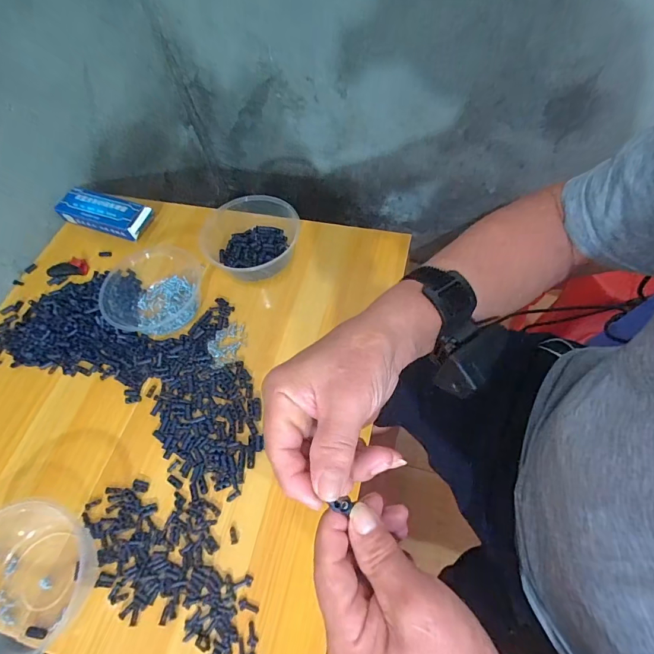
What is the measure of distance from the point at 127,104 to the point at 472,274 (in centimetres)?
77.9

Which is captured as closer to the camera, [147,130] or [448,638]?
[448,638]

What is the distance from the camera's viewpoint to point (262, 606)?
0.380 metres

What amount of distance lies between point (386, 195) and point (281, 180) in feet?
0.906

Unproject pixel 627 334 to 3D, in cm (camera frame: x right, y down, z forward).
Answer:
(36.7, 0.9, 47.0)

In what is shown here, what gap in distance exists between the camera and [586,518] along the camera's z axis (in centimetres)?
25.2

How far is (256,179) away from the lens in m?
1.025

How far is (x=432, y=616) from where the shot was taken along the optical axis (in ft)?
0.640

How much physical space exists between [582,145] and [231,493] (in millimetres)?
974

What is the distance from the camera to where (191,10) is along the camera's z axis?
27.07 inches

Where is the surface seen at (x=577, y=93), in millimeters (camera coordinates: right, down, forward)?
(475, -442, 730)

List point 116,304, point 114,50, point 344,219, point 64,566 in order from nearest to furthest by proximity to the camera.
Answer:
1. point 64,566
2. point 116,304
3. point 114,50
4. point 344,219

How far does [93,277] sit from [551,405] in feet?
2.104

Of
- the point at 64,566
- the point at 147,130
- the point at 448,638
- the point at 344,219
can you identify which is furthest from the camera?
the point at 344,219

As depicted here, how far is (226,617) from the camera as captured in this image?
0.375 metres

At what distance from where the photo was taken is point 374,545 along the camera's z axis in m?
0.222

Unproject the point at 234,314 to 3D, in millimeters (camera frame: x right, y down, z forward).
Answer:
(-130, -18, 543)

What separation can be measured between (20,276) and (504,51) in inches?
34.29

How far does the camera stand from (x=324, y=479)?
21.8 centimetres

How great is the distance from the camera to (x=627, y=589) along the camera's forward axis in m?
0.223

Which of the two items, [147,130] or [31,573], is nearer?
[31,573]

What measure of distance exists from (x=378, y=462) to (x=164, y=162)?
879mm

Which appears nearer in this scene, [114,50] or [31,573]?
[31,573]
